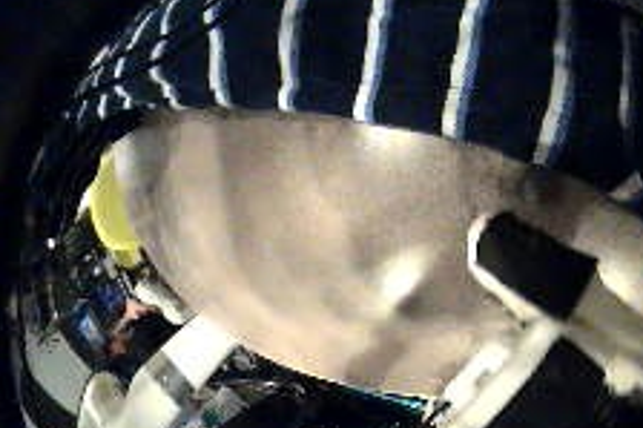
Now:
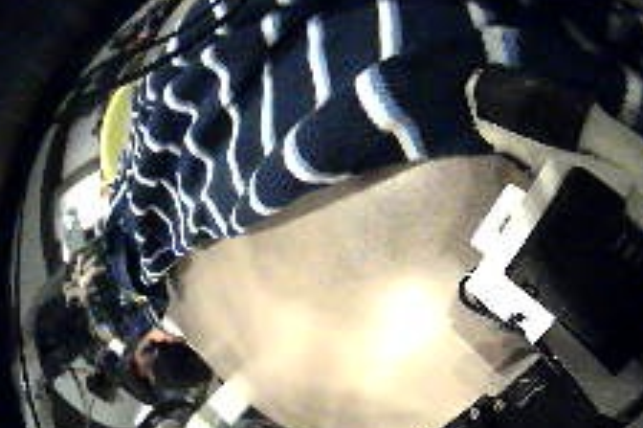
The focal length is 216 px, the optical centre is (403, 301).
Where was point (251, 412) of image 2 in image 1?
[231, 370]
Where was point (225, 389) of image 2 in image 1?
[191, 326]
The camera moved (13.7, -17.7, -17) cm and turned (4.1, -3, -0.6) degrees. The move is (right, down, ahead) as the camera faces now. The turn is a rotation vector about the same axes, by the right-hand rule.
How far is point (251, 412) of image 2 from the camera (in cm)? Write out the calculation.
Same point in image 1: (231, 370)
Lens distortion: too large to triangulate
Estimated depth ≈ 53.4 cm
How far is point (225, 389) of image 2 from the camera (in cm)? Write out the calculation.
Same point in image 1: (191, 326)
Lens distortion: too large to triangulate
Estimated depth ≈ 45.1 cm
